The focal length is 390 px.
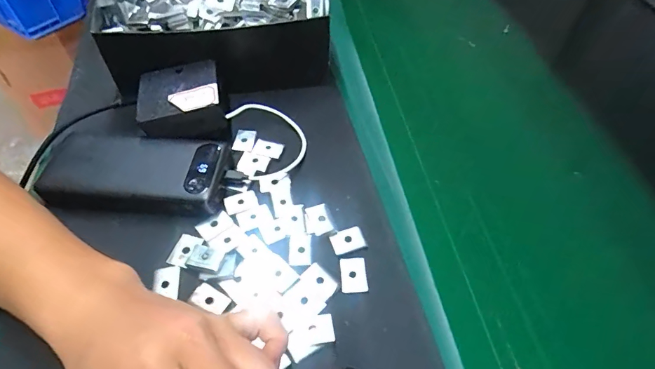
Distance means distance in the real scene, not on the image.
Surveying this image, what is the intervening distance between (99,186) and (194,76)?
0.14m

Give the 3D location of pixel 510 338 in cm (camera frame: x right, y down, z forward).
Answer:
(14.2, 11.9, 30.4)

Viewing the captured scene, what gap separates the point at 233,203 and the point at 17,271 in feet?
0.52

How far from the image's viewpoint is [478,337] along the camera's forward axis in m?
0.30

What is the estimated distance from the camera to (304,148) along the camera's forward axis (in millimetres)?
403

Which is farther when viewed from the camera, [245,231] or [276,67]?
[276,67]

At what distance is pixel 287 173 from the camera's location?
0.38 metres

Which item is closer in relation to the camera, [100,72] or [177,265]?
[177,265]

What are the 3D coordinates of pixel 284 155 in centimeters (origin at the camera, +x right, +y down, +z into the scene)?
(-4.4, -3.0, 39.9)

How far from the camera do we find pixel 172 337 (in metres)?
0.19

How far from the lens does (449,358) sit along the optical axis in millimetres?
276

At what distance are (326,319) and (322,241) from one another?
69 mm

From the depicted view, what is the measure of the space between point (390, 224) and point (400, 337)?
9.4 centimetres

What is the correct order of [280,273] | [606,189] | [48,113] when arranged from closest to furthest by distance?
1. [280,273]
2. [606,189]
3. [48,113]

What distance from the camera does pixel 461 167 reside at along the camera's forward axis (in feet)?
3.34

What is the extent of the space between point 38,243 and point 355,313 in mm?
218

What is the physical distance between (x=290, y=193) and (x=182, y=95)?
0.464ft

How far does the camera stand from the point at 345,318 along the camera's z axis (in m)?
0.30

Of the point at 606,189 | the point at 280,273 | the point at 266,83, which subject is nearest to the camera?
the point at 280,273

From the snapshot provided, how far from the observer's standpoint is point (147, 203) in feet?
1.12

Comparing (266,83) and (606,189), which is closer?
(266,83)

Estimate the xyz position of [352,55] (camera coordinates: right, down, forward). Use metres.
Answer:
(0.034, -0.175, 0.534)

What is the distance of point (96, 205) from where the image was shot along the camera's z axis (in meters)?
0.34
